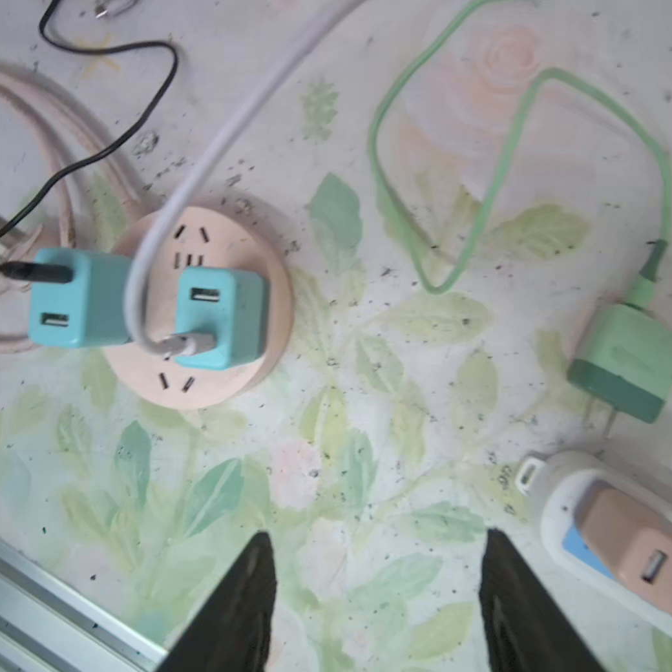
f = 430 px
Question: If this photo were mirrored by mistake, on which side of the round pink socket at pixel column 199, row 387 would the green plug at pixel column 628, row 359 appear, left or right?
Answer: left

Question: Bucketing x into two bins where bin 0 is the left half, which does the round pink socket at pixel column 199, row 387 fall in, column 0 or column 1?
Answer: column 0

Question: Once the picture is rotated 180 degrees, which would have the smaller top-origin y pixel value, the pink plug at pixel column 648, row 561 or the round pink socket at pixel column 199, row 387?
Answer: the pink plug

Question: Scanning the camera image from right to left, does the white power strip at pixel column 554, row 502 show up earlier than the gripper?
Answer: yes

